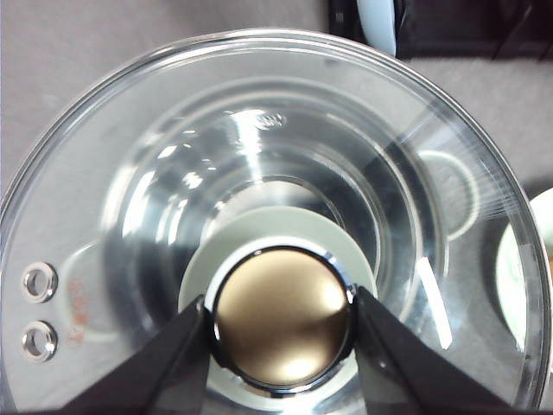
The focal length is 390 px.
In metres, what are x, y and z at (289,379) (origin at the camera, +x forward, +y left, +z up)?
(0.112, 0.000, -0.049)

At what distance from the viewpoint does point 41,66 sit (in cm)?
44.6

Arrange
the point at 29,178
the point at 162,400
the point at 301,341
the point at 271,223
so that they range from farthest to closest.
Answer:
the point at 29,178
the point at 271,223
the point at 301,341
the point at 162,400

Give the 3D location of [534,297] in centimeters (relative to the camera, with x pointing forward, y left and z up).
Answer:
(17.5, -10.9, -4.0)

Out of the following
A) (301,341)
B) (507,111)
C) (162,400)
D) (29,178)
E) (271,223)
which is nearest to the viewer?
(162,400)

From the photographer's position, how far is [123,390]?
7.6cm

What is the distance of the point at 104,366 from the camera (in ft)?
0.640

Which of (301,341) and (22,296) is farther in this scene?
(22,296)

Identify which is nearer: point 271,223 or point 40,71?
point 271,223

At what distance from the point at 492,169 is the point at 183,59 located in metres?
0.148

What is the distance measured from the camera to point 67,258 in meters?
0.185

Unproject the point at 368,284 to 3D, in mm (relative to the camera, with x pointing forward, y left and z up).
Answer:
(143, -29, -28)

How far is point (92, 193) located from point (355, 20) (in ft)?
0.976

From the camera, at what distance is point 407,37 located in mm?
428

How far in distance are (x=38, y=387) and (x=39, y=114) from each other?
1.186 feet

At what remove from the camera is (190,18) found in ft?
1.504

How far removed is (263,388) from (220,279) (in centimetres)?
3.3

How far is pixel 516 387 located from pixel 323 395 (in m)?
0.094

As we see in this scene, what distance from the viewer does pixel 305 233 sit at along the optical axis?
13.2 centimetres

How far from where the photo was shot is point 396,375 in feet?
0.278

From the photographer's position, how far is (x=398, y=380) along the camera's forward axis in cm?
8.4

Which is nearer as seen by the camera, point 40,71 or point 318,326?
point 318,326

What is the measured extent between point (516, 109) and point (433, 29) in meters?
0.128
